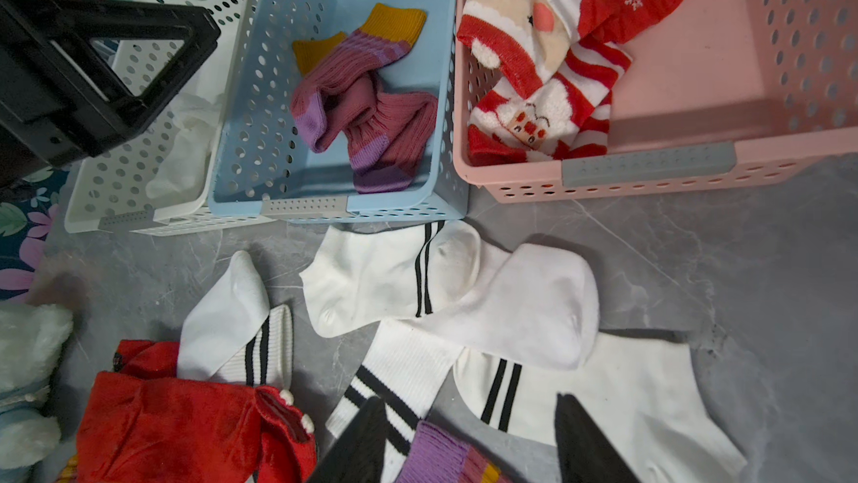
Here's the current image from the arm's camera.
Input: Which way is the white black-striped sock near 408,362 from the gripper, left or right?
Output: left
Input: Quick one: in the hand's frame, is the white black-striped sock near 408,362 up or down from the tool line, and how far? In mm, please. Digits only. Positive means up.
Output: -126
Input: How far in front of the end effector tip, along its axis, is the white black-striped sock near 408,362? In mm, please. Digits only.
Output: 131
